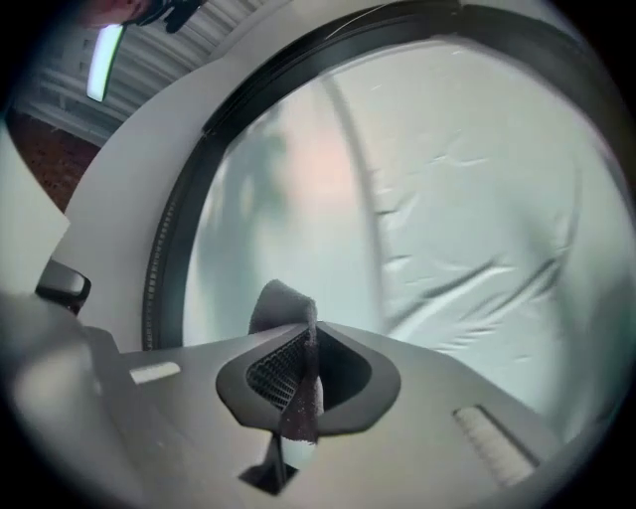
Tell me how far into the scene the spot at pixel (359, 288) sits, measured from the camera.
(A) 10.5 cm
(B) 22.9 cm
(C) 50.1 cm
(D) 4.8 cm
(A)
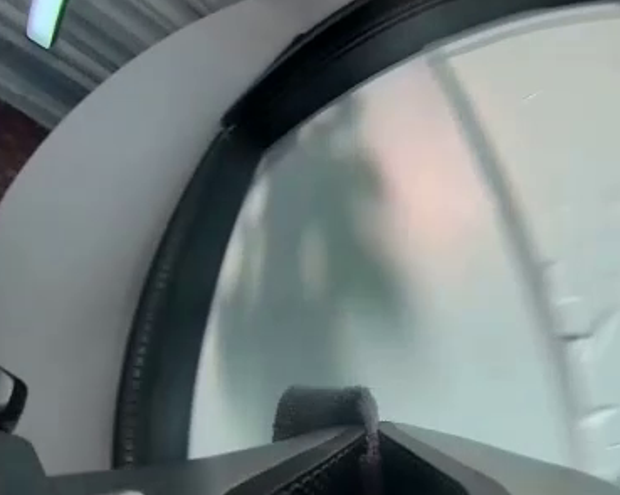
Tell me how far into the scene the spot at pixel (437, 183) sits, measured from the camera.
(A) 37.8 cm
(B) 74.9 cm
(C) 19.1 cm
(C)
